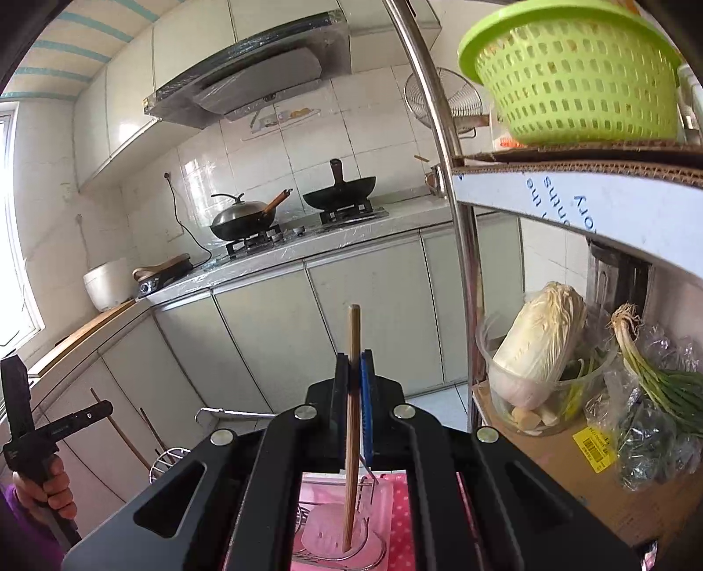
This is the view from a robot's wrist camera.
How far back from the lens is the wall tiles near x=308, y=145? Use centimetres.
126.8 cm.
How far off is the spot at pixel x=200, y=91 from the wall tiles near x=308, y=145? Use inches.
25.4 in.
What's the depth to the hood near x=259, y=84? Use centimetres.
96.4 cm.
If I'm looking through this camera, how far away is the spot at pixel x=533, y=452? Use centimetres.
28.7 cm.
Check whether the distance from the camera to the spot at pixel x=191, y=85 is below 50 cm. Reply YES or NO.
NO.
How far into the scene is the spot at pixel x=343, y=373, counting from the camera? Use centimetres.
10.7 cm.
